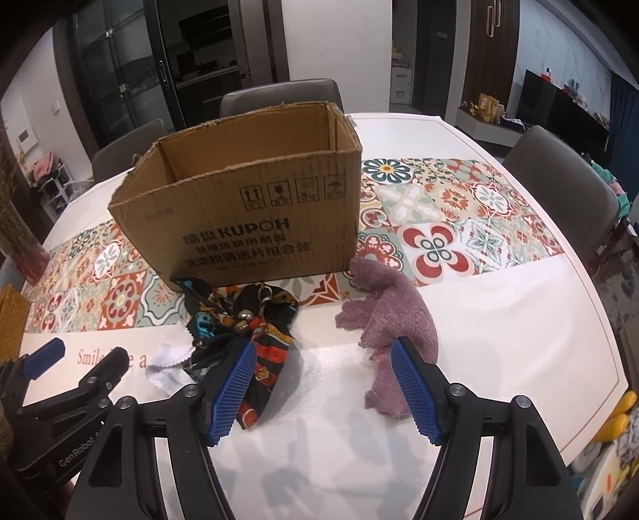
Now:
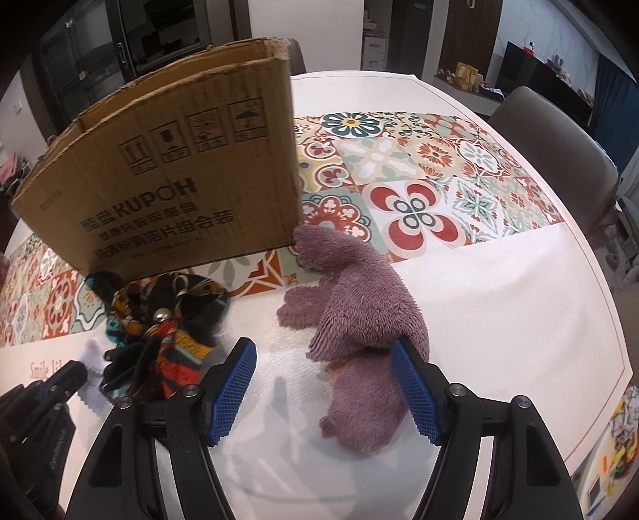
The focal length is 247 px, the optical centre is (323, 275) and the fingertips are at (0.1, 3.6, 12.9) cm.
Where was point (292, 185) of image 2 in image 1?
[355, 229]
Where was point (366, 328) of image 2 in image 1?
[397, 325]
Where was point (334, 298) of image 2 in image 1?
[379, 306]
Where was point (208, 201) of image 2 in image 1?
[295, 235]
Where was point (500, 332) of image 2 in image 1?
[496, 341]
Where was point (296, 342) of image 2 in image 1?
[348, 339]
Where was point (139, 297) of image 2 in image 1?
[224, 301]
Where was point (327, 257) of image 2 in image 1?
[374, 281]
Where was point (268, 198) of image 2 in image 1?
[337, 237]
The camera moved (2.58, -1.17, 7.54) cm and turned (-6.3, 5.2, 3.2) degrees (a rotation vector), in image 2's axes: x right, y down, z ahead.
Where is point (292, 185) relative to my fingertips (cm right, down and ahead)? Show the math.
Match in image 1: (355, 229)
Lens distortion: small
With the camera's turn undone = (355, 229) rotated by (6.3, -5.2, -3.2) degrees = (330, 199)
Parallax in x = 330 - 292 = 38 px
Pixels from centre = 330 - 323 = 7 px
Depth = (focal length * move right - pixels from centre * move ahead) / parallax = (247 * 2.58 - 7 * 7.54) / 38 = (637.26 - 52.78) / 38 = 584.48 / 38 = 15.4 cm
Right of the camera: about -2.0 cm
Down from the camera: about -5.9 cm
Offset = (right, down, depth) - fingertips = (-2.0, -5.9, 15.4) - (0.1, 3.6, 12.9) = (-2.1, -9.5, 2.5) cm
Is that point where the fingertips would close? no
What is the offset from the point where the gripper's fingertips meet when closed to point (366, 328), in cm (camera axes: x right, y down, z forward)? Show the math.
Match in image 1: (397, 325)
Lens distortion: small
With the camera's turn undone = (397, 325) rotated by (6.3, -5.2, -3.2) degrees = (374, 293)
Parallax in y = 293 - 328 = -35 px
Pixels from centre = 293 - 275 = 18 px
Depth = (focal length * move down - pixels from centre * move ahead) / parallax = (247 * (-1.17) - 18 * 7.54) / (-35) = (-288.99 - 135.72) / (-35) = -424.71 / (-35) = 12.1 cm
Right of the camera = (x - centre x) * depth / focal length = (366 - 323) * 12.1 / 247 = 2.1 cm
Down from the camera = (y - centre y) * depth / focal length = (328 - 275) * 12.1 / 247 = 2.6 cm
Offset = (right, down, depth) - fingertips = (2.1, 2.6, 12.1) - (0.1, 3.6, 12.9) = (2.0, -1.0, -0.8) cm
Is that point where the fingertips would close? maybe
